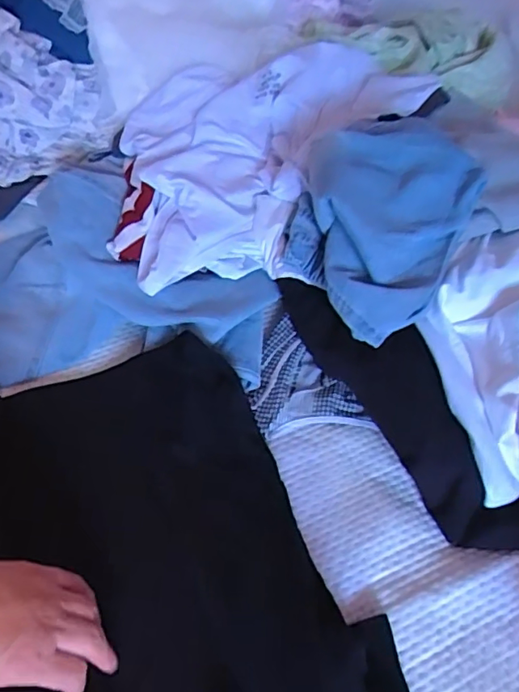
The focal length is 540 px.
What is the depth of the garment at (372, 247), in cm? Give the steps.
Opposite edges: (445, 135), (353, 338)
Real size ≈ 23.8 cm
Apparent size = √((445 − 353)² + (338 − 135)²) = 223 px
Depth = focal length × real size ÷ apparent size = 540 × 23.8 ÷ 223 = 57.6 cm
